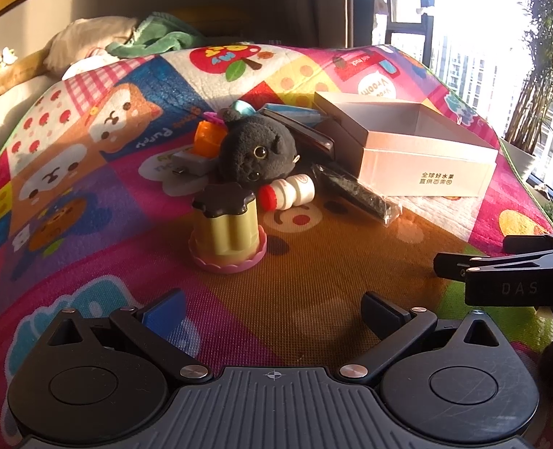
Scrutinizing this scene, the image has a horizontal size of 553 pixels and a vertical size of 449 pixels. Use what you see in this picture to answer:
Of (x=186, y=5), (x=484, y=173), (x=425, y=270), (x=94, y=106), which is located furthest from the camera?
(x=186, y=5)

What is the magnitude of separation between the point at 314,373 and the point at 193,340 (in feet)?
0.316

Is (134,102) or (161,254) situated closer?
(161,254)

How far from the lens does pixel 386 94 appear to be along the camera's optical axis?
0.443 metres

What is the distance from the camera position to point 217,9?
0.769m

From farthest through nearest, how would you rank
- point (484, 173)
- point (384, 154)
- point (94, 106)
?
1. point (94, 106)
2. point (484, 173)
3. point (384, 154)

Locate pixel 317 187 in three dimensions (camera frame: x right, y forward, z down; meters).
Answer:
(0.041, 0.270, -0.037)

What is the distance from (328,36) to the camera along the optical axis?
0.680 metres

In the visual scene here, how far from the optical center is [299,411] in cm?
4.7

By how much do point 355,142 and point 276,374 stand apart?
0.772 ft

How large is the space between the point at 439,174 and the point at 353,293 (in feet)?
0.606

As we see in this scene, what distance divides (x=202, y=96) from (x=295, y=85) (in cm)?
15.9

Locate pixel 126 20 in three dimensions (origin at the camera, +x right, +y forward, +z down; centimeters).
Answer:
(-56.7, 69.2, -78.0)

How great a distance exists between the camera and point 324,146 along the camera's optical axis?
0.242 metres

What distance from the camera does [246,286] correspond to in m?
0.168

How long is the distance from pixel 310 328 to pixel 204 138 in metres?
0.247

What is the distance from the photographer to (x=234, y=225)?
0.544 feet

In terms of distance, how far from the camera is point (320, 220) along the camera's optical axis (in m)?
0.229

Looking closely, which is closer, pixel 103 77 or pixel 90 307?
pixel 90 307

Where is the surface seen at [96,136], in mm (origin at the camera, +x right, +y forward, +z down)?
(-321, 390, -158)

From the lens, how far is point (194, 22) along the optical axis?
2.488ft

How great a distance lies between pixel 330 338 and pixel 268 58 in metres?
0.448

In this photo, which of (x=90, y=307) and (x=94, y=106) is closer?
(x=90, y=307)
